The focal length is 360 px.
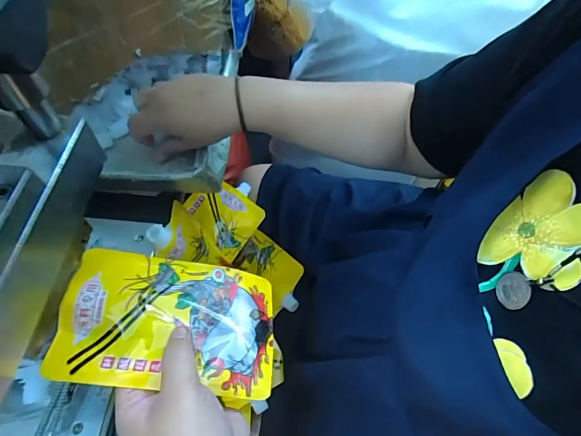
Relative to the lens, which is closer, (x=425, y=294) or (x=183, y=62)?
(x=425, y=294)

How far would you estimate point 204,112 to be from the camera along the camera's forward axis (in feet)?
1.217

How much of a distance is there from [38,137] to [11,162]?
2.3 centimetres

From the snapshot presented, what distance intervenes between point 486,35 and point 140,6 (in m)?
0.680

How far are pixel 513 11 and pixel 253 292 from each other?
75.0 cm

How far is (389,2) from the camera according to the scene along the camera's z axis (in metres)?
0.713

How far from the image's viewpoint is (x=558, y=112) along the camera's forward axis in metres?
0.235

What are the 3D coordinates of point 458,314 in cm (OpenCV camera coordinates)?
(12.2, 7.0, 25.9)

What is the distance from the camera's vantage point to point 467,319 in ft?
0.833

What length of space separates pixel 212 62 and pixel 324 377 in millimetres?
415

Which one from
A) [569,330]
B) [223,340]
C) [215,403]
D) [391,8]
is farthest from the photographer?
[391,8]

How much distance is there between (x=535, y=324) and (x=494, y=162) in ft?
0.385

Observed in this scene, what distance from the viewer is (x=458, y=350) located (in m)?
0.246

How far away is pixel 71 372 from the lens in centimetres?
27.2

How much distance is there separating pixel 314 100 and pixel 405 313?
24.2 cm

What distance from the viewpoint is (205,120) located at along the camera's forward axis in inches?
14.76

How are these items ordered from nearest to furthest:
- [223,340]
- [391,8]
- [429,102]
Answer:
[223,340], [429,102], [391,8]

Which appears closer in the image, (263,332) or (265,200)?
(263,332)

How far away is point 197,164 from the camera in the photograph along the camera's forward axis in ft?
1.300

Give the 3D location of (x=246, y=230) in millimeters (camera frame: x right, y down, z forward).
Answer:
(-70, 21, 574)

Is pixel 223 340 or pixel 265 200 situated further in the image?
pixel 265 200

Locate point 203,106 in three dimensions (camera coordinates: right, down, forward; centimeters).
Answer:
(-8.9, -11.4, 36.9)

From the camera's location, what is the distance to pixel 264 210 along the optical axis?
0.586m
